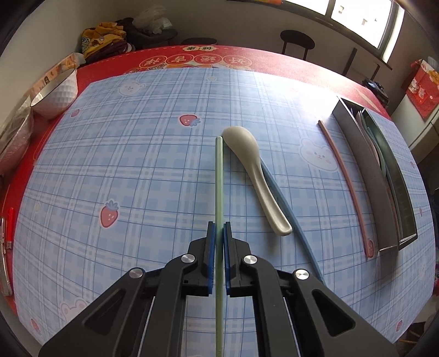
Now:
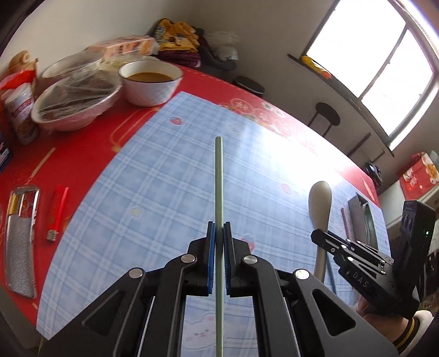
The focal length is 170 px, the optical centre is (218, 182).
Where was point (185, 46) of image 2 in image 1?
[107, 41]
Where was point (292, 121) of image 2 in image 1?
[227, 49]
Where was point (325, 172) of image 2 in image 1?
[280, 83]
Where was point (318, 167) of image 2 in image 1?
[265, 80]
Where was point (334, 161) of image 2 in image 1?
[299, 72]
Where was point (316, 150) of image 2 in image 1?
[265, 65]
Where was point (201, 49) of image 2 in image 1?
[131, 34]
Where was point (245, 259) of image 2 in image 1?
on the gripper
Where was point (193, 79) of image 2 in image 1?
[107, 65]
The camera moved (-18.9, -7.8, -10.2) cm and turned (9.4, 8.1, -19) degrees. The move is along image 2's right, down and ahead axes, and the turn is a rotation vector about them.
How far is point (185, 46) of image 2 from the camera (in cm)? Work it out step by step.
Same point in image 1: (107, 41)
Lens distortion: too large to triangulate
Depth ≈ 59.0 cm
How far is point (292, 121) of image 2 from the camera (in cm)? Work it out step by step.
Same point in image 1: (227, 49)
Lens distortion: too large to triangulate
Depth ≈ 55.2 cm
